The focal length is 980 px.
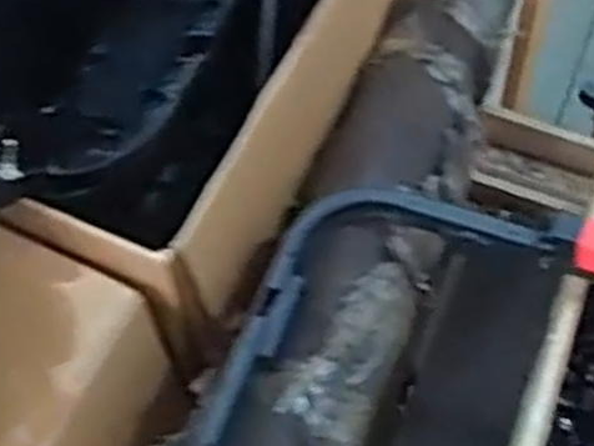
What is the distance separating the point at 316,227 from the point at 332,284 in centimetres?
4.5

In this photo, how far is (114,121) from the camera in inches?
30.06

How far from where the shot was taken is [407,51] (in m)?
0.894

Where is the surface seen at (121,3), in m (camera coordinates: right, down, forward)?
(-0.137, -0.172, 0.833)

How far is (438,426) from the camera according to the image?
44.08 inches

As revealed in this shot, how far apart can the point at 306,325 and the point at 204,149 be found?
0.561ft

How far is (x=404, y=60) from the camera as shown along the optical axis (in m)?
0.890

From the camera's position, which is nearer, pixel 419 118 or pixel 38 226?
pixel 38 226

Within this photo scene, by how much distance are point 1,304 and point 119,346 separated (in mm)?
97

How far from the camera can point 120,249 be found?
2.316 feet

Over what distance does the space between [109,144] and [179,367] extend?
191 millimetres

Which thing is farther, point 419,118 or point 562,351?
point 419,118

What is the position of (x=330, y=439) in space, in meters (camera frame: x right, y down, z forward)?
(0.025, 0.164, 0.736)

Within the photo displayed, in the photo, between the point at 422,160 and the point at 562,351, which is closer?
the point at 562,351

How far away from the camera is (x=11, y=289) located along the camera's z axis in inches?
29.23

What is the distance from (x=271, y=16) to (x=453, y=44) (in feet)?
0.643

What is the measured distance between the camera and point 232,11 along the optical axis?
30.56 inches

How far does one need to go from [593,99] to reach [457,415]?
0.864 m

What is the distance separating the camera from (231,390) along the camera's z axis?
2.335ft

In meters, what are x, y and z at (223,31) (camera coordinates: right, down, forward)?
(-0.053, -0.141, 0.777)

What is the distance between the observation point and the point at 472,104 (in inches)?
34.96
